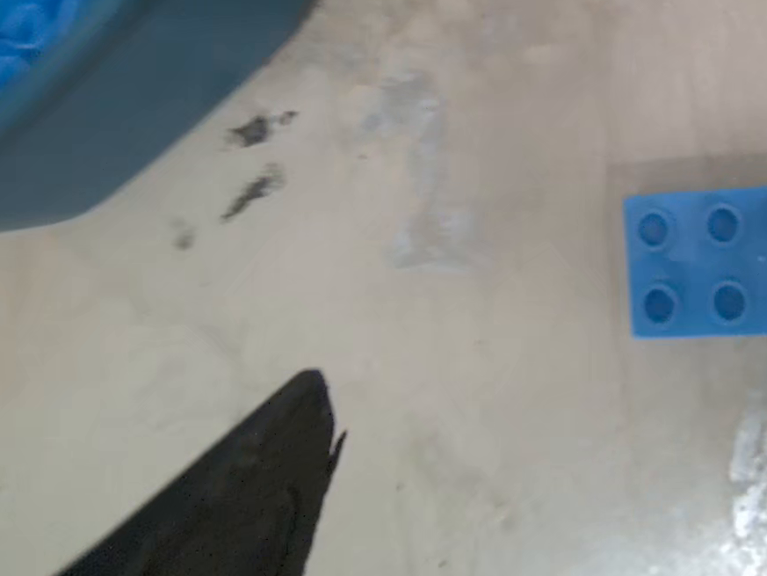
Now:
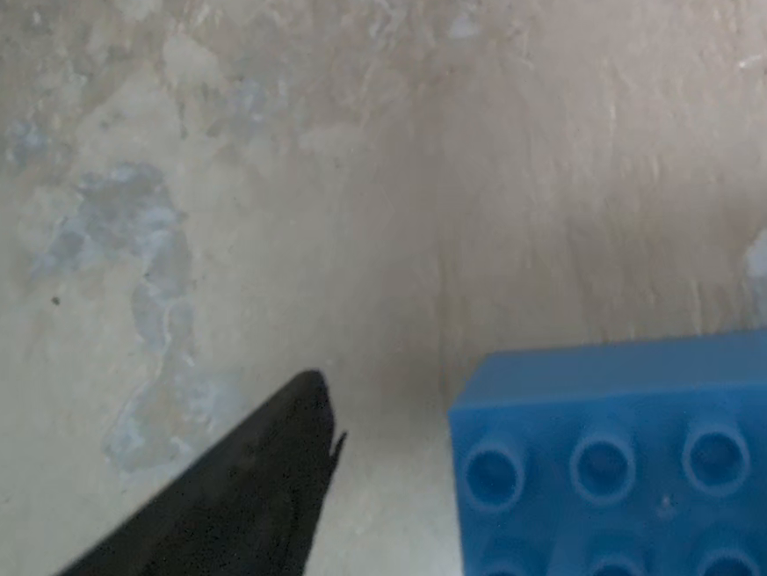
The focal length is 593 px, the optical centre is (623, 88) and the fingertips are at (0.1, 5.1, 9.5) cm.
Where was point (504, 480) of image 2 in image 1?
[660, 232]
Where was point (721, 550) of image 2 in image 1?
out of view
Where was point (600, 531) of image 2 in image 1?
[720, 266]
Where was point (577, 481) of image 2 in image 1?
[707, 232]
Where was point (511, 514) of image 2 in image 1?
[664, 253]
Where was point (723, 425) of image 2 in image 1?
out of view
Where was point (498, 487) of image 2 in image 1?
[656, 237]
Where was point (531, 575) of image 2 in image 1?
[677, 293]
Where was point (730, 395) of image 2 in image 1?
out of view
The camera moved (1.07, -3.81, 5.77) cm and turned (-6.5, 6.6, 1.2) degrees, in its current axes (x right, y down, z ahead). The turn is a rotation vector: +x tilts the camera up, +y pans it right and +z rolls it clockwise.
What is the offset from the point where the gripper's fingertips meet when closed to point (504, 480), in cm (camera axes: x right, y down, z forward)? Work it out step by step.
Same point in image 1: (660, 232)
Lens distortion: small
With the camera's turn undone = (660, 232) rotated by (6.5, -6.6, -1.2) degrees = (594, 162)
Parallax in y = 162 - 480 = -318 px
Pixels from centre = 162 - 88 = 74 px
Depth = (focal length × move down - pixels from centre × move ahead) / parallax = (593 × (-3.81) - 74 × 5.77) / (-318) = (-2259.33 - 426.98) / (-318) = -2686.31 / (-318) = 8.4 cm
Right of the camera ≈ -1.7 cm
Down from the camera ≈ 5.2 cm
From the fingertips = (right, down, depth) - fingertips = (-1.7, 5.2, 8.4) - (0.1, 5.1, 9.5) = (-1.8, 0.1, -1.1) cm
Between the fingers? yes
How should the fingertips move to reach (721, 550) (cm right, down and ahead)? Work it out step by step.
Same point in image 1: out of view, so can't triangulate
Depth ≈ 8.7 cm
Right of the camera ≈ 1.4 cm
Down from the camera ≈ 6.3 cm
From the fingertips = (right, down, depth) - fingertips = (1.4, 6.3, 8.7) - (0.1, 5.1, 9.5) = (1.3, 1.2, -0.8) cm
Between the fingers? yes
